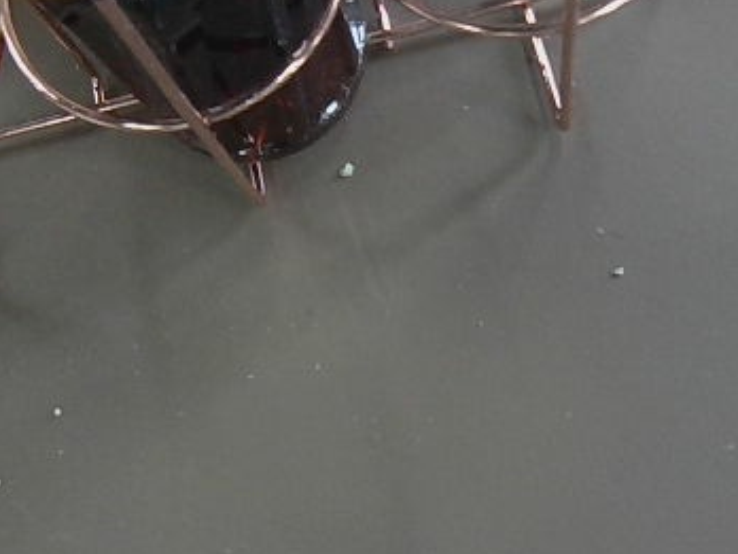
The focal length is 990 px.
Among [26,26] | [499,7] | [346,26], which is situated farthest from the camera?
[26,26]

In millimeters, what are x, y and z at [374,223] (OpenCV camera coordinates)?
(2, -15, 280)

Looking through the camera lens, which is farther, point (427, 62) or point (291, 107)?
point (427, 62)

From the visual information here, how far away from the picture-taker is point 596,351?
0.26 metres

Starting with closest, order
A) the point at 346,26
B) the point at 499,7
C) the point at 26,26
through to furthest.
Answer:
the point at 346,26 < the point at 499,7 < the point at 26,26

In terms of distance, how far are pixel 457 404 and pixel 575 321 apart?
39 mm

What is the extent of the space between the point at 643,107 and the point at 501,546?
128 millimetres

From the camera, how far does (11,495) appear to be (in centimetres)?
27.5

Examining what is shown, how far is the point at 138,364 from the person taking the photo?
279 millimetres

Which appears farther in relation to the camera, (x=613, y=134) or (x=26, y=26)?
(x=26, y=26)

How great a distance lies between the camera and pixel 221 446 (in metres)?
0.27

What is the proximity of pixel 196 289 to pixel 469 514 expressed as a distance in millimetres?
99

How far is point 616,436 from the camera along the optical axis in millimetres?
253

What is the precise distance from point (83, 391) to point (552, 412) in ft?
0.42

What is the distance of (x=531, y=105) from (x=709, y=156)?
2.06 inches

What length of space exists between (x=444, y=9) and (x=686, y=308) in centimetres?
11.5

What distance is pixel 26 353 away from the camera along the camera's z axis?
0.937 feet

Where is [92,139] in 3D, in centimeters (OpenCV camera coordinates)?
(-8.3, -4.1, 30.2)

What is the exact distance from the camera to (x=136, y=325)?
0.28 metres

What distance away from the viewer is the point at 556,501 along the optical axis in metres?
0.25

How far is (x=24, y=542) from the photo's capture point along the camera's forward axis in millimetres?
270

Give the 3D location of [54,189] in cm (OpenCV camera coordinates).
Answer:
(-9.3, -2.6, 29.9)
